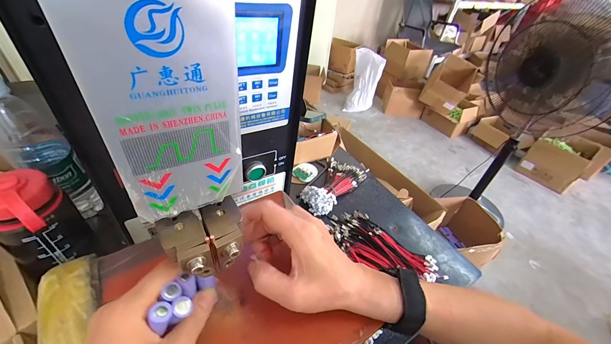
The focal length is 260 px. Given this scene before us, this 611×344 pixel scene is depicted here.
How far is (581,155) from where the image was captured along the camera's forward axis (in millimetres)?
1928

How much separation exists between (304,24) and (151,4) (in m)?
0.199

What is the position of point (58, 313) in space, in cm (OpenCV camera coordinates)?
(-20.4, 11.7, 21.4)

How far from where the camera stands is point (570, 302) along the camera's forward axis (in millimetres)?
1341

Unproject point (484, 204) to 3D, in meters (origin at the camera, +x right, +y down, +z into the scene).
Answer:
(1.301, 0.236, 1.884)

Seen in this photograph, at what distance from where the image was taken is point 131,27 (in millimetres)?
102

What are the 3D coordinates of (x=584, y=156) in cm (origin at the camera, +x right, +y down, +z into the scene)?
(207.9, -11.6, 193.4)

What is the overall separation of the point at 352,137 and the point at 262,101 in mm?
1086

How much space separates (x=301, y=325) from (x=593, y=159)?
8.823 ft

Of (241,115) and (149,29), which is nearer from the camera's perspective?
(149,29)

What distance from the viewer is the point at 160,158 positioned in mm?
142

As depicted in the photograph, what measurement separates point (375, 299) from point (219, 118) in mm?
195

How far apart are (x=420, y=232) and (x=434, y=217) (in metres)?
0.658

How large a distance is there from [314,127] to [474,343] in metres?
0.508

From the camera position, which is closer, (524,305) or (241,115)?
(241,115)

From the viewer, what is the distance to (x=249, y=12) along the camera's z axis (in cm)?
23.5

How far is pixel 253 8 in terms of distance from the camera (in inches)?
9.24

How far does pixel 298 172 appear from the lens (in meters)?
0.575

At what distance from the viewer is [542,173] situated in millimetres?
2068

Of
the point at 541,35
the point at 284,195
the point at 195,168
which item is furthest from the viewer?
the point at 541,35

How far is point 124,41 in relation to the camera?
0.104 metres

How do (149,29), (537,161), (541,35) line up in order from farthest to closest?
(537,161), (541,35), (149,29)

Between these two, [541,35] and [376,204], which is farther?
[541,35]
